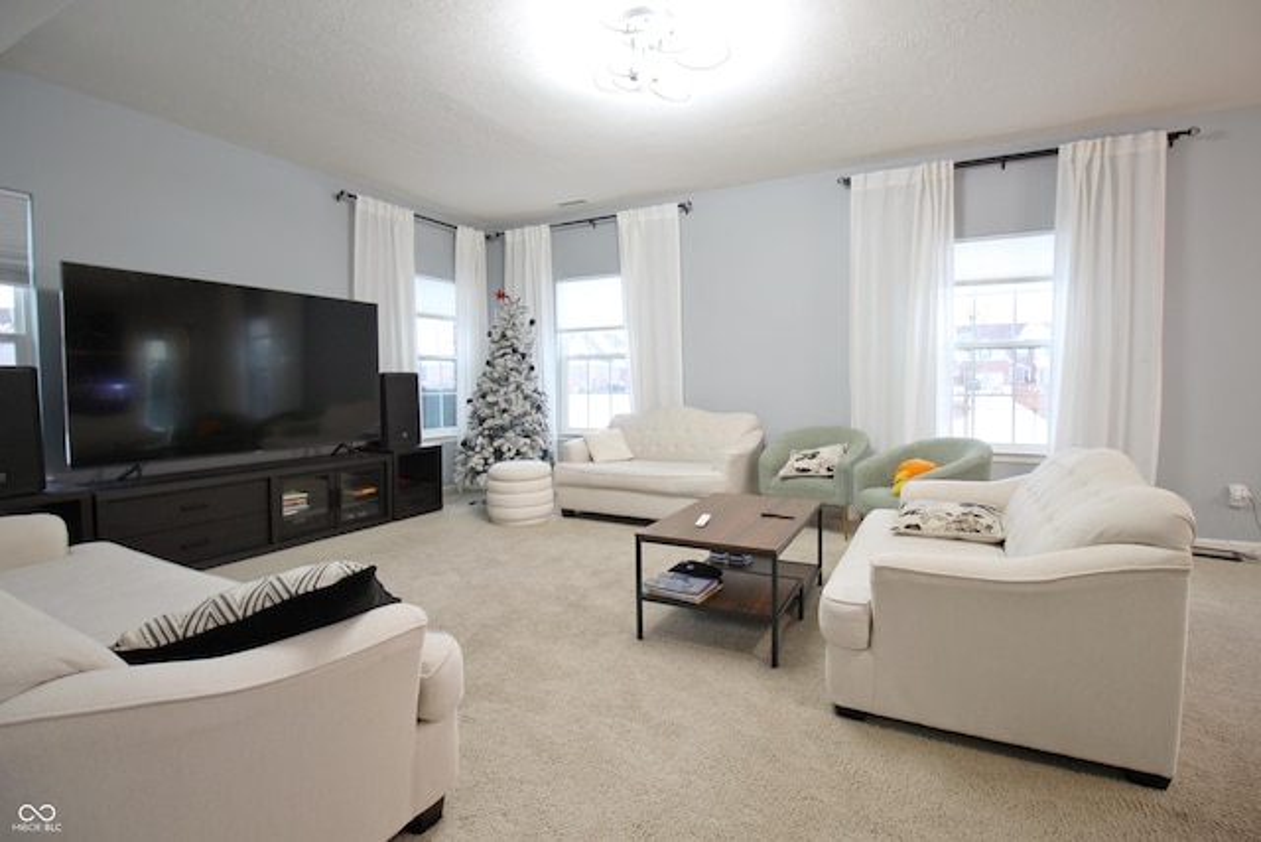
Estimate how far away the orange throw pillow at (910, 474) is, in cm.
415.2
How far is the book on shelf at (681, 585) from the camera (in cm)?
269.3
